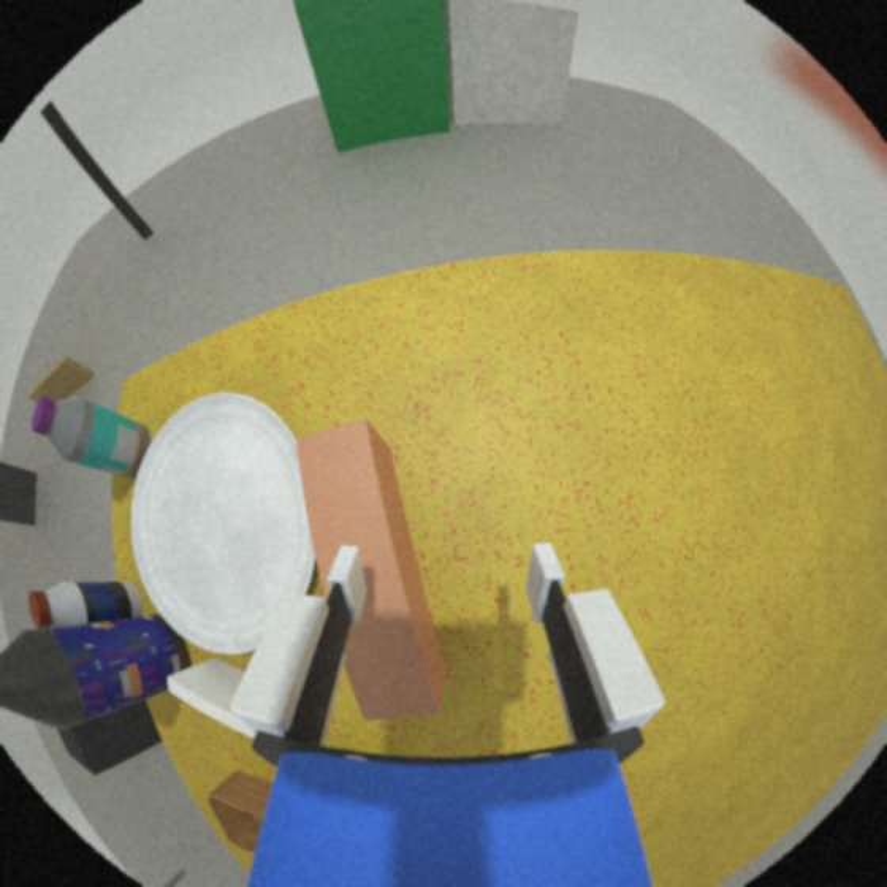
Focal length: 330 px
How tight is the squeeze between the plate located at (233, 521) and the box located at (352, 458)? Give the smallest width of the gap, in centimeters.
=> 1.4cm
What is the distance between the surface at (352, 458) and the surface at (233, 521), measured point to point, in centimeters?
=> 13.6cm
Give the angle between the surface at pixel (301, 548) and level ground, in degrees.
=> 24 degrees
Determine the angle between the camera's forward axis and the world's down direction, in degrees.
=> 15 degrees
